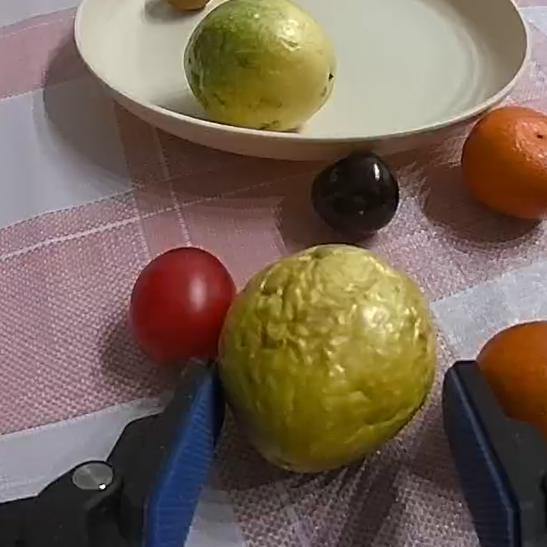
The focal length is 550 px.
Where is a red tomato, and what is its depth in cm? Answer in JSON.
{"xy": [180, 304], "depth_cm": 12.9}
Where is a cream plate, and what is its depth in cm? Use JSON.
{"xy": [465, 88], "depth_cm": 22.7}
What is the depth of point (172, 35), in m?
0.23
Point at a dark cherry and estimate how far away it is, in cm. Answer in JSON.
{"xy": [353, 192], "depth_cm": 16.4}
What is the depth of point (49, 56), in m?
0.23
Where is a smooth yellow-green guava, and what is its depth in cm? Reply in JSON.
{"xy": [258, 60], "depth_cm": 16.4}
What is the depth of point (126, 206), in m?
0.18
